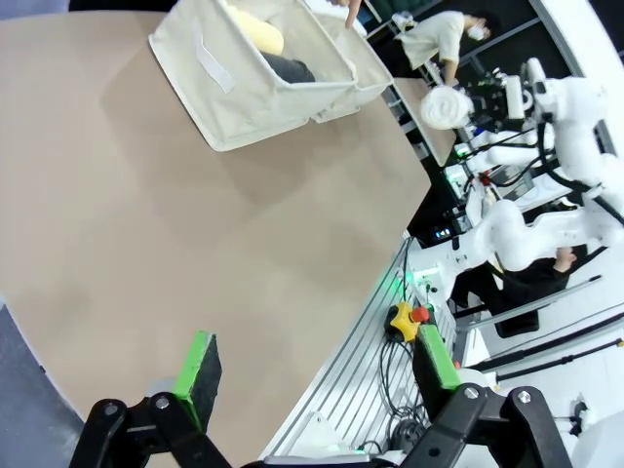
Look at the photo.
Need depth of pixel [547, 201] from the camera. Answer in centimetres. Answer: approx. 364.0 centimetres
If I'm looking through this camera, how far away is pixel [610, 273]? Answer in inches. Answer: approx. 94.8 inches
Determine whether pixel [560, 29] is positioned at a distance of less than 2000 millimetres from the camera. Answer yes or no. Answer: no
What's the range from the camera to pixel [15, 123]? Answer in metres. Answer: approx. 0.243 metres
